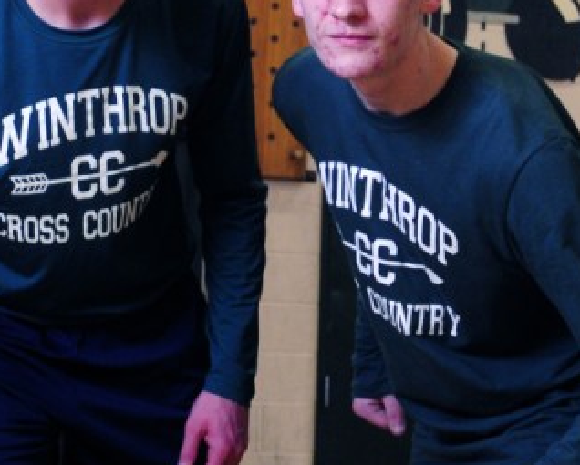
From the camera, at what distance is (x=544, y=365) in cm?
205

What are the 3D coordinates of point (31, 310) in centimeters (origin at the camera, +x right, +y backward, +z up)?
(-39, -236, -12)

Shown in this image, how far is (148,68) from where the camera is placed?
7.66 ft

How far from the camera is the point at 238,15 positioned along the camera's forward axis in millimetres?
2475

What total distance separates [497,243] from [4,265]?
78 centimetres

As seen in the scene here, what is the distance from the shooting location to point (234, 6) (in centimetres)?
247

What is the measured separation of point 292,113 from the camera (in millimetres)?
2318

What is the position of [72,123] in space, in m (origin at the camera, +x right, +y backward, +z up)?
(-0.32, -2.28, 0.16)

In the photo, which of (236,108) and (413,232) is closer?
(413,232)

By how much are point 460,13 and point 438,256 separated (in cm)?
341

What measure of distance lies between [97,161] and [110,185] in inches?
1.7

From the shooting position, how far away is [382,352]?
2363mm

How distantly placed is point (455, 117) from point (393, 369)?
0.41 meters

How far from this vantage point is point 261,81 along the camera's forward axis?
5172mm

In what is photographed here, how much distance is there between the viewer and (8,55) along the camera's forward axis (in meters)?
2.28

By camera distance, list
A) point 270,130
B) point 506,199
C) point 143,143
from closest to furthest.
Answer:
point 506,199 → point 143,143 → point 270,130

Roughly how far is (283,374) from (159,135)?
2.92 meters

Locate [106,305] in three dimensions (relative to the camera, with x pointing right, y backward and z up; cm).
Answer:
(-28, -239, -11)

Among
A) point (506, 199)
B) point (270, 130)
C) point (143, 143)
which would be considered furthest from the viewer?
point (270, 130)

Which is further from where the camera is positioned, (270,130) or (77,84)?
(270,130)

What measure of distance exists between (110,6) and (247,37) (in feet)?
0.92

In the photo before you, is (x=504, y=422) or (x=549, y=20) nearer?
(x=504, y=422)

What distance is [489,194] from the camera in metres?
1.97
